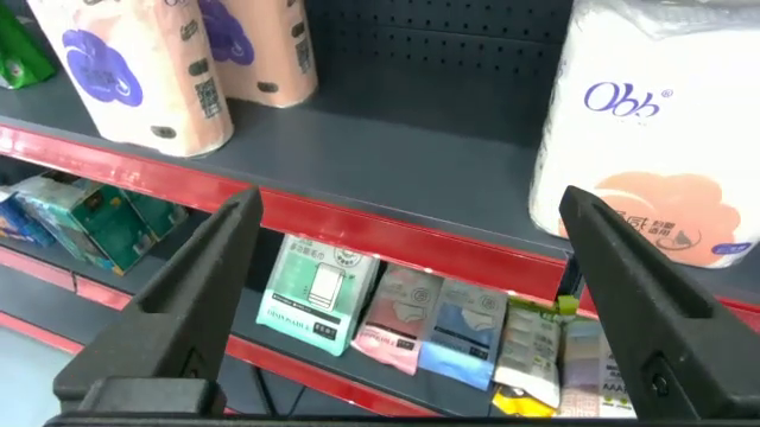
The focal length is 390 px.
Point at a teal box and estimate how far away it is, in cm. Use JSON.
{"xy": [83, 209], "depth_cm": 72.4}
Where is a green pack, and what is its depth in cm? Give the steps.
Location: (323, 274)
Edges: (271, 275), (360, 309)
Apparent size = sqrt((360 - 271)^2 + (309 - 275)^2) = 95 px
True size ≈ 17.9 cm
Distance from the camera = focal length * true size / apparent size = 390 * 17.9 / 95 = 73.5 cm
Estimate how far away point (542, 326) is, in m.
0.667
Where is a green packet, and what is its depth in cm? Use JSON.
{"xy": [27, 69], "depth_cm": 55.8}
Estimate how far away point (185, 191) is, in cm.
42.0
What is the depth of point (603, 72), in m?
0.223
